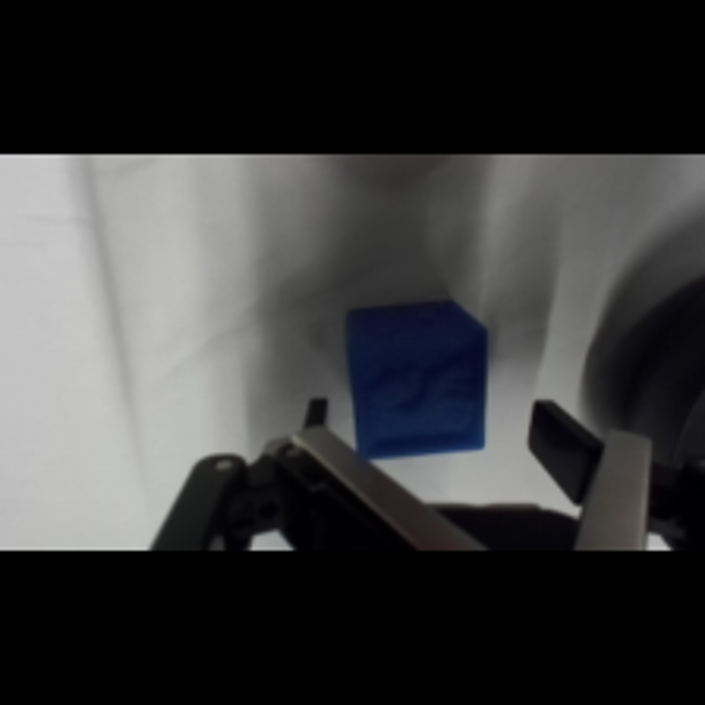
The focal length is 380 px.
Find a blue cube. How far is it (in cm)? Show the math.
Position in the image: (417, 372)
Opposite edges: (354, 386), (485, 373)
Span in the image = √((485 − 354)² + (386 − 373)²) = 132 px
True span ≈ 5.4 cm
Distance from the camera = focal length × true span ÷ span in the image = 380 × 5.4 ÷ 132 = 15.5 cm
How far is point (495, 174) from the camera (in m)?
0.17
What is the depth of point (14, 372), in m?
0.20
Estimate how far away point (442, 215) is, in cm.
18.0
